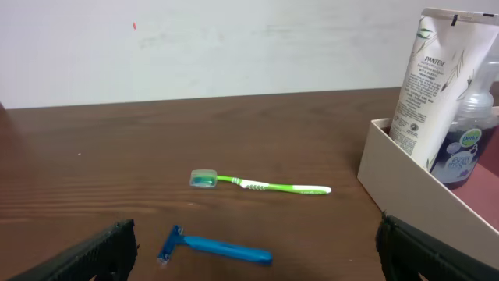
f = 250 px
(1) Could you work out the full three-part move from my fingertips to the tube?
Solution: Right by 6.8 inches, then up by 2.4 inches, then forward by 6.2 inches
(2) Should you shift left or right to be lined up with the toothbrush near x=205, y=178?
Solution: Left
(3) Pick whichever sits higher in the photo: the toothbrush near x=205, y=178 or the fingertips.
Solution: The toothbrush near x=205, y=178
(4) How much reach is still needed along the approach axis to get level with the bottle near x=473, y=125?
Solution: 7.1 inches
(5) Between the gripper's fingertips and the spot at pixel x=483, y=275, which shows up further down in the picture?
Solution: The spot at pixel x=483, y=275
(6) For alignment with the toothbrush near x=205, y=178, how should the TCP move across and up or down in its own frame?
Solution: Left by 2.5 inches, then down by 5.0 inches
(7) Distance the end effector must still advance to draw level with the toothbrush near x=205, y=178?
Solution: 8.6 inches
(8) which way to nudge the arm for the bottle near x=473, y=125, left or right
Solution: Right
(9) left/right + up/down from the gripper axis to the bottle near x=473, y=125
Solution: Right by 9.4 inches, then down by 1.2 inches
